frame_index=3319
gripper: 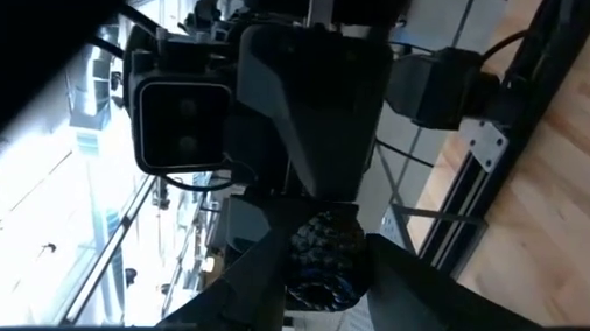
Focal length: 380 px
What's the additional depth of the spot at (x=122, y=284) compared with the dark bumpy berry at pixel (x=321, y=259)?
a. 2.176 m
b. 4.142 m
b.
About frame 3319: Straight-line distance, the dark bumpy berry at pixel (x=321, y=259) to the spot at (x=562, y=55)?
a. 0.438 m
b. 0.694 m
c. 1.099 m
a.
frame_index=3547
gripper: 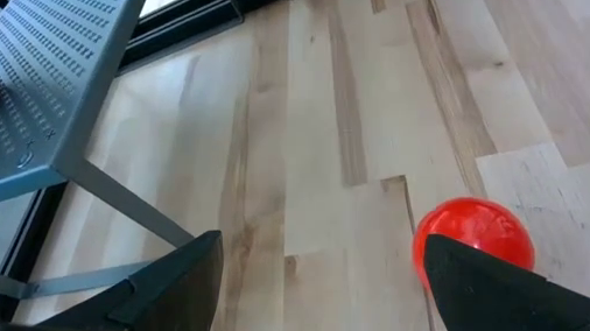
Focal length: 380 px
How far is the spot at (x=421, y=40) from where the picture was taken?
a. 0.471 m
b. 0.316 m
b.
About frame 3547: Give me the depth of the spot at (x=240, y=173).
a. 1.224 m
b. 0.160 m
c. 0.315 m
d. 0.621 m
c.
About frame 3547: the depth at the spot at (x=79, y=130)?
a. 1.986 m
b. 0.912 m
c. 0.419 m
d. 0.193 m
d.
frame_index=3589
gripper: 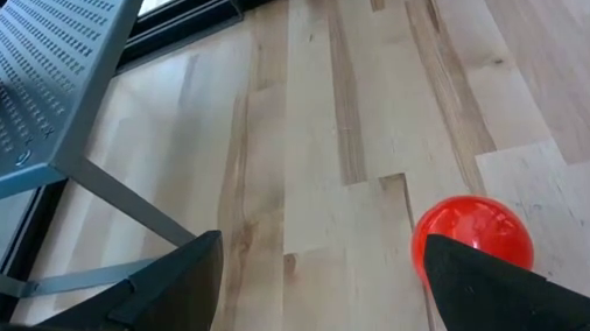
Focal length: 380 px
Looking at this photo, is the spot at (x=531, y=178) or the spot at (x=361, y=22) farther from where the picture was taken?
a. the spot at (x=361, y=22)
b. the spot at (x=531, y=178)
a.
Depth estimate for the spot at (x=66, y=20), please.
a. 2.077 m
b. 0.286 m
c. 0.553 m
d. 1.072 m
b.
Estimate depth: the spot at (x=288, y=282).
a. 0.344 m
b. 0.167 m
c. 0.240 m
c.
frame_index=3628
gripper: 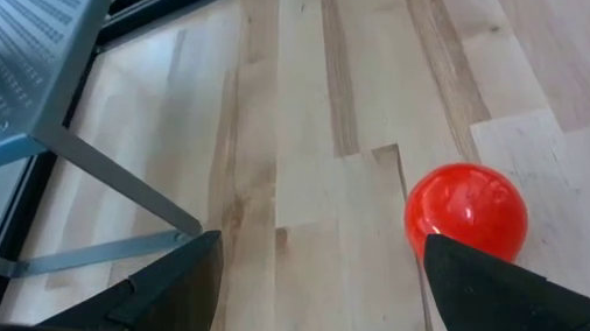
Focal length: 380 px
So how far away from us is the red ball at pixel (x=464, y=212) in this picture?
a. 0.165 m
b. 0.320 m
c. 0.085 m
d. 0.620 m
a.
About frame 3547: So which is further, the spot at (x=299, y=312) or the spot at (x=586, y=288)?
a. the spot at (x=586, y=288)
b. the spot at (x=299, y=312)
b.
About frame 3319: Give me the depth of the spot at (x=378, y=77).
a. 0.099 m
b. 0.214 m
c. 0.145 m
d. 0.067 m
c.
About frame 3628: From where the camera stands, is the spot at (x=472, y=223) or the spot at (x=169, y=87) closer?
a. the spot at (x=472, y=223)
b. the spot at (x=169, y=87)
a.
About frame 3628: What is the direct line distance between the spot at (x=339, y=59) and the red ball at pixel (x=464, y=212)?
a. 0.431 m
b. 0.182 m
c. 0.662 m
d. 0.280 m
b.
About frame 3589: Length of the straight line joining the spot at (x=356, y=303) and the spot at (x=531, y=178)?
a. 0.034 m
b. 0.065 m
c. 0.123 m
c.
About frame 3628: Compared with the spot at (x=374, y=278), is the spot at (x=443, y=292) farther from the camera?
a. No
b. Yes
a.
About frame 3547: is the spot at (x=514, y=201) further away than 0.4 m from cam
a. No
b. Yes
a.
